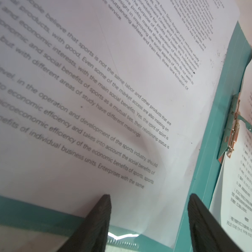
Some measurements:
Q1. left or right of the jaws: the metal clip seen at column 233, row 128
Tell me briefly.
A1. Should be right.

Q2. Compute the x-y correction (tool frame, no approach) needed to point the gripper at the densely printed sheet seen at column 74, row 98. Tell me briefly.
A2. Roughly 4.4 centimetres left and 6.2 centimetres up.

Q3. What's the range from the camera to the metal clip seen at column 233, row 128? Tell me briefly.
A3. About 19.0 centimetres from the camera.

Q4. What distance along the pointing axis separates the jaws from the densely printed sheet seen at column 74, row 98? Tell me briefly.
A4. 2.4 centimetres from the fingertips.

